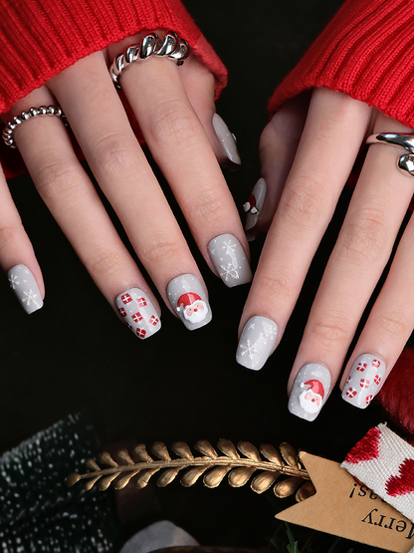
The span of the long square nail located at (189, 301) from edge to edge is 0.01 m.
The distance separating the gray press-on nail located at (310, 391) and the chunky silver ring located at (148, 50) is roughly 0.12 m.
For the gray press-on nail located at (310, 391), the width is 0.01 m.
